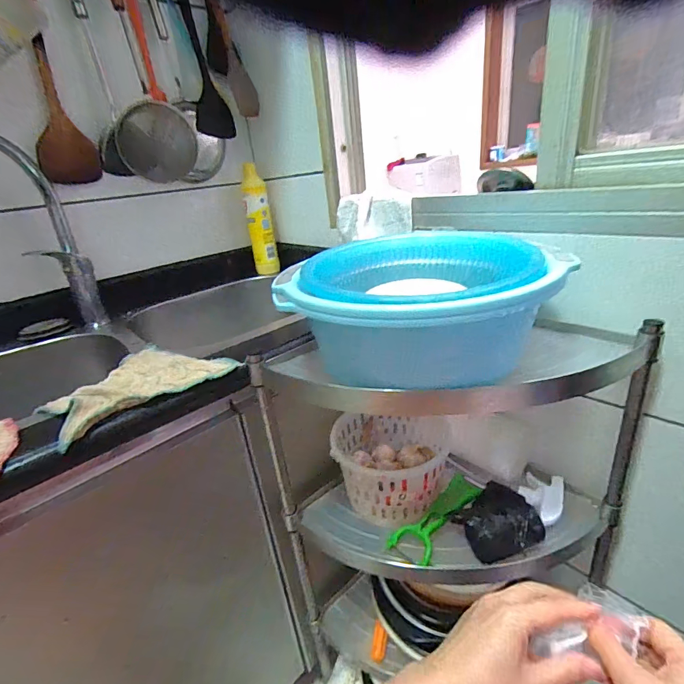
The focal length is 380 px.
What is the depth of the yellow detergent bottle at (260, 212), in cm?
89.9
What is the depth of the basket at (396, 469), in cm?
59.6
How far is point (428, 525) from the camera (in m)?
0.539
